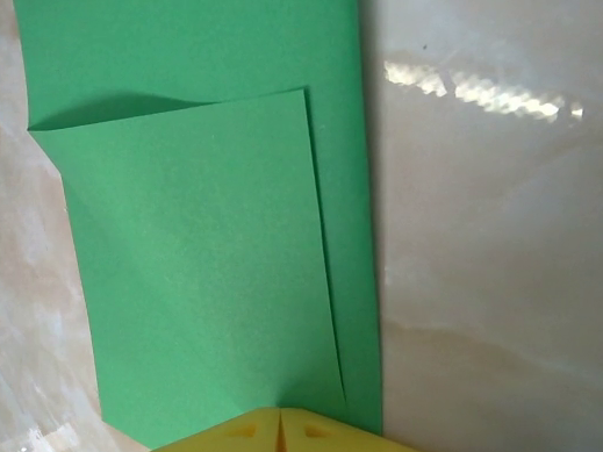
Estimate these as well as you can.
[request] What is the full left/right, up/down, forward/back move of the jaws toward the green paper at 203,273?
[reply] 0.017m left / 0.029m up / 0.014m forward.
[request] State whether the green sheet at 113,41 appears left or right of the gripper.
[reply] Left.
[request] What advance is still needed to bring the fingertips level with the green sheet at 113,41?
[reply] About 0.035m.
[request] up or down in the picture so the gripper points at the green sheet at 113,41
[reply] Up.
